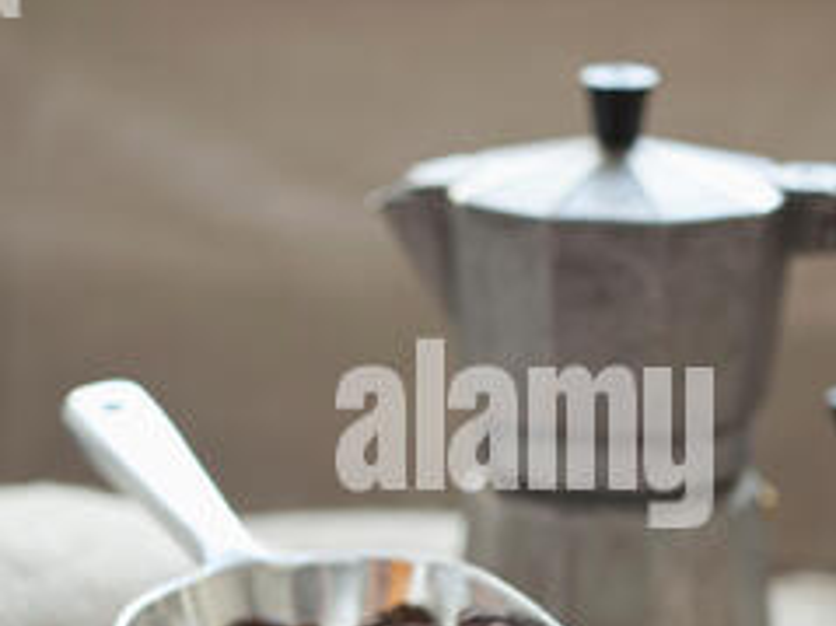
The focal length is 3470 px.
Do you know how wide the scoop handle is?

0.7 inches or so.

